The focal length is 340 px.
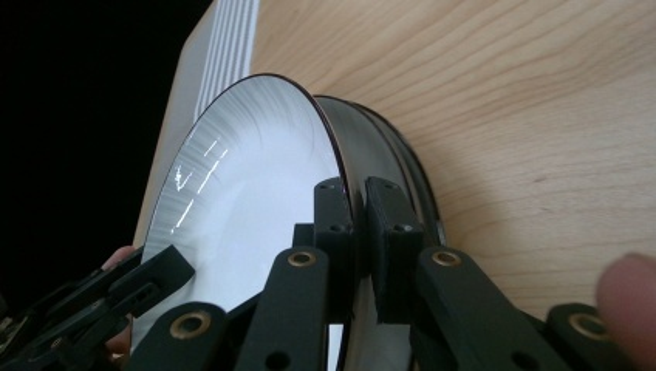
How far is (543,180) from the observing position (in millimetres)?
112

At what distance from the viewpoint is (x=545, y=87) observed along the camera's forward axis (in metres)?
0.119

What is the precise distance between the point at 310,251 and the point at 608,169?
9.3 cm

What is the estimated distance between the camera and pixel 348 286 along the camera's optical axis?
0.077 meters

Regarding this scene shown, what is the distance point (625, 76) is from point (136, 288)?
0.760 feet

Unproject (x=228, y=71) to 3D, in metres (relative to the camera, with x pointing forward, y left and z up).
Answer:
(0.400, 0.118, 0.135)

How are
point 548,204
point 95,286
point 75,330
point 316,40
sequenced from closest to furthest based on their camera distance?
point 548,204 < point 75,330 < point 95,286 < point 316,40

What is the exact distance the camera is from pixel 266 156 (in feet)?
0.615

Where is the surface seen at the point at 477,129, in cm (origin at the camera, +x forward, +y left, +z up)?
(13.5, -6.0, 2.3)

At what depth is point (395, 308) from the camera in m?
0.077

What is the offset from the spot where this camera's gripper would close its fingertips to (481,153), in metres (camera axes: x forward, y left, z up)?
(0.018, -0.051, 0.019)

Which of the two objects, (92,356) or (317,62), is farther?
(317,62)

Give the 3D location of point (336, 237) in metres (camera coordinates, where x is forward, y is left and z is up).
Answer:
(0.075, -0.002, -0.012)

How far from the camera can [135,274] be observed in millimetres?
184

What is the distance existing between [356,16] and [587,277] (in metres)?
0.196

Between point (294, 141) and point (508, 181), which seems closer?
point (508, 181)

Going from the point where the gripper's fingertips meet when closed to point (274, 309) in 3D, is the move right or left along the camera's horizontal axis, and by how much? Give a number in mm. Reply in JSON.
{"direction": "left", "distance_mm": 18}

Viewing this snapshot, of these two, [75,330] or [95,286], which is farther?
[95,286]

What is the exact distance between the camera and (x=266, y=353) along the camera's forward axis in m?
0.049

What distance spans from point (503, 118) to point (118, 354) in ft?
0.793

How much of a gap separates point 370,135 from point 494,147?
5.0 cm

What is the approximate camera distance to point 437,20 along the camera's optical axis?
0.547 ft

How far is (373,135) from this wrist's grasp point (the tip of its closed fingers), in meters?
0.025

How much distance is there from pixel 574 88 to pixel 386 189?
3.06 inches

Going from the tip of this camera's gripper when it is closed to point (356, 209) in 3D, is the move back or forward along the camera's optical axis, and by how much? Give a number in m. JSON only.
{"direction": "back", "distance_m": 0.021}

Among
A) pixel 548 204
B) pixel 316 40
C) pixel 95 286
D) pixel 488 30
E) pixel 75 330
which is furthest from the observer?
pixel 316 40

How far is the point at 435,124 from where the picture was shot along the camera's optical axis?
151mm
